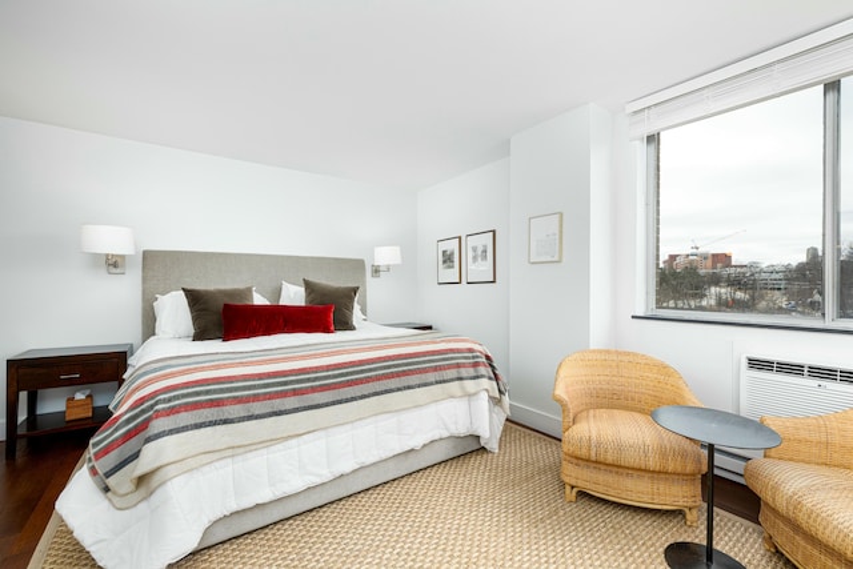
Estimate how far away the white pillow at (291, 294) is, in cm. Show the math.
Endpoints: (280, 293), (305, 293)
Real span ≈ 25.6 cm
Span in the image = 305 − 280 = 25 px
Focal length ≈ 380 px
Depth = focal length × real span / span in the image = 380 × 25.6 / 25 = 389.1 cm
